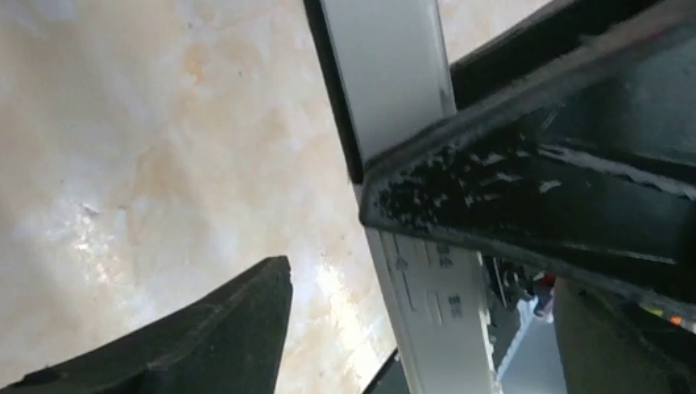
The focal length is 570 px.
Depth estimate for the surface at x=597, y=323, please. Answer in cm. Approx. 10.5 centimetres.
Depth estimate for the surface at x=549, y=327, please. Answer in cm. Approx. 55.8 centimetres.
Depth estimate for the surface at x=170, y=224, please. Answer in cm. Approx. 23.6 centimetres.
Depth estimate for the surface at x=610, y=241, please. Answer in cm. Approx. 10.8 centimetres.
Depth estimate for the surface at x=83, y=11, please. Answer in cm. Approx. 20.7 centimetres.
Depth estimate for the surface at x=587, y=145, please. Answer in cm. Approx. 10.1 centimetres.
